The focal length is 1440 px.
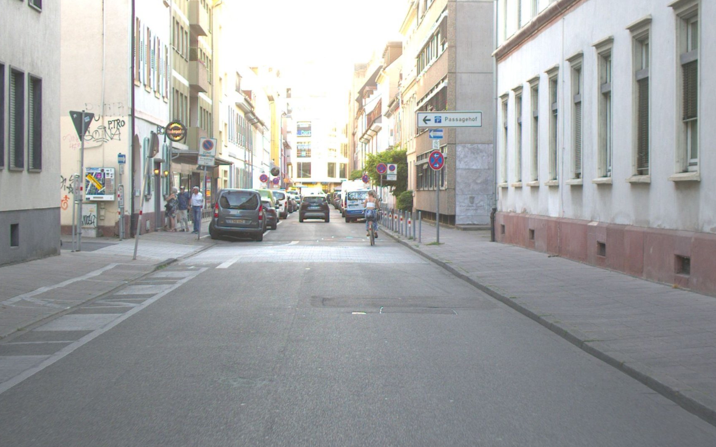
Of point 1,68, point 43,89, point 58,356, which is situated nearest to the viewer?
point 58,356

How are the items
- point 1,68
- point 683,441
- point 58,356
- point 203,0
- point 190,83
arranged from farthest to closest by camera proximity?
point 203,0 > point 190,83 > point 1,68 > point 58,356 > point 683,441

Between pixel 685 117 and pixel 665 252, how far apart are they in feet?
7.83

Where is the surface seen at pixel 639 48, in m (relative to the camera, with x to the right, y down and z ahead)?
(4.98, -3.08, 25.38)

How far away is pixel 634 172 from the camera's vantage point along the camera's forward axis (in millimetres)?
25958

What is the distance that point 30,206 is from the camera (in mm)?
28935

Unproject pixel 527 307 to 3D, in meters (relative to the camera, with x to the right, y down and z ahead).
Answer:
(2.41, 1.19, 20.46)

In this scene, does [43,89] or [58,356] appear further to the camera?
[43,89]

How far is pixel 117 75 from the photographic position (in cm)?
4530

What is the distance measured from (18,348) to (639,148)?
13.7m

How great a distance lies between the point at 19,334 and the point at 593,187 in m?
16.1

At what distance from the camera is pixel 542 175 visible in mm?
37585

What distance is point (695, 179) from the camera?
2111cm

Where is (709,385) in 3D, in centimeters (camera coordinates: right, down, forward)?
(283, 130, 1156)

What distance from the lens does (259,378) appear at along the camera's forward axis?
1212 centimetres

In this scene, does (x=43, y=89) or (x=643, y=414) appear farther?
(x=43, y=89)

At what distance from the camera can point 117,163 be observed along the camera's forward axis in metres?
45.4

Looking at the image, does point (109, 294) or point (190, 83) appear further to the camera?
point (190, 83)

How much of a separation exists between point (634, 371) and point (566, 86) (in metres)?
21.8

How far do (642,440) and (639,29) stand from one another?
16.9m

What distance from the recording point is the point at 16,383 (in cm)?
1202

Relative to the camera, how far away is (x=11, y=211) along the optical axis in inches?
1071

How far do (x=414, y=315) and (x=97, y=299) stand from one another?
6090mm
